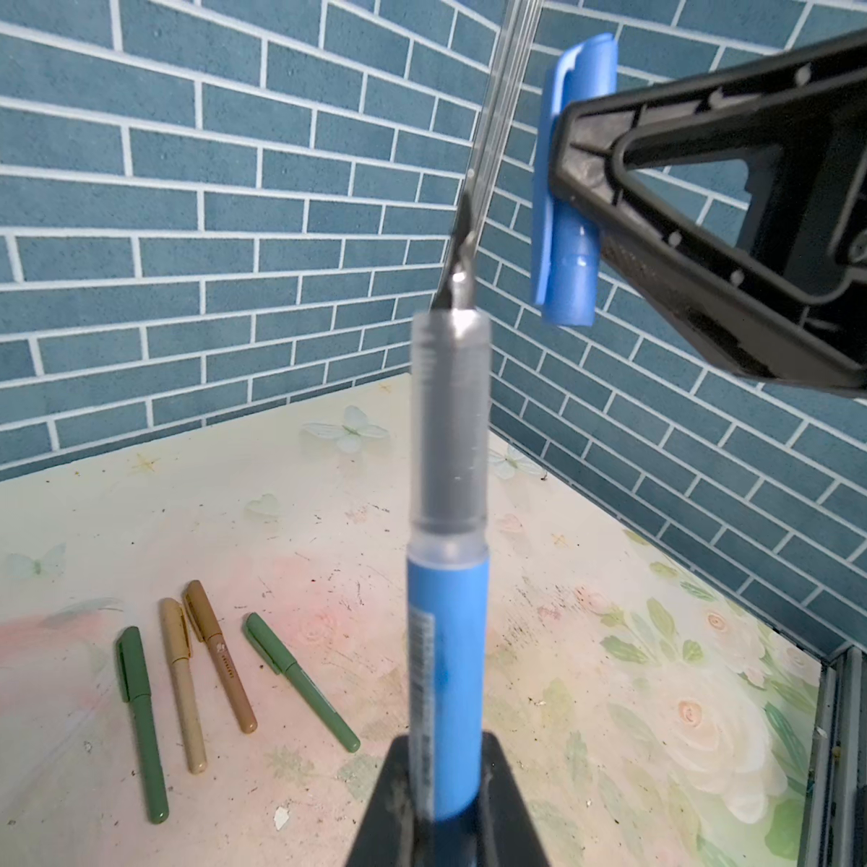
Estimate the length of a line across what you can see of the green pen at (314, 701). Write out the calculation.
True size: about 13.8 cm
Opposite edges: (245, 618), (356, 751)
Size in pixels = sqrt((356 - 245)^2 + (751 - 618)^2) = 173 px
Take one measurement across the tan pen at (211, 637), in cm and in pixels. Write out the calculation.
True size: about 13.4 cm
Opposite edges: (188, 584), (252, 731)
Size in pixels = sqrt((252 - 188)^2 + (731 - 584)^2) = 160 px
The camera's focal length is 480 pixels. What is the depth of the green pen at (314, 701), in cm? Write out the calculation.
Depth = focal length * true size / size in pixels = 480 * 13.8 / 173 = 38.3 cm
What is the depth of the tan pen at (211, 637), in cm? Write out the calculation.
Depth = focal length * true size / size in pixels = 480 * 13.4 / 160 = 40.2 cm
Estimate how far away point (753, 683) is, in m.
0.53
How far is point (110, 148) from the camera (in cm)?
40.1
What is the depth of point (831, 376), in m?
0.10
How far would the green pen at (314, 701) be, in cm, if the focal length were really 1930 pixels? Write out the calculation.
Depth = focal length * true size / size in pixels = 1930 * 13.8 / 173 = 154.0 cm
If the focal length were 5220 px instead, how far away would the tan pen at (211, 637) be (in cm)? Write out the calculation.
Depth = focal length * true size / size in pixels = 5220 * 13.4 / 160 = 437.2 cm
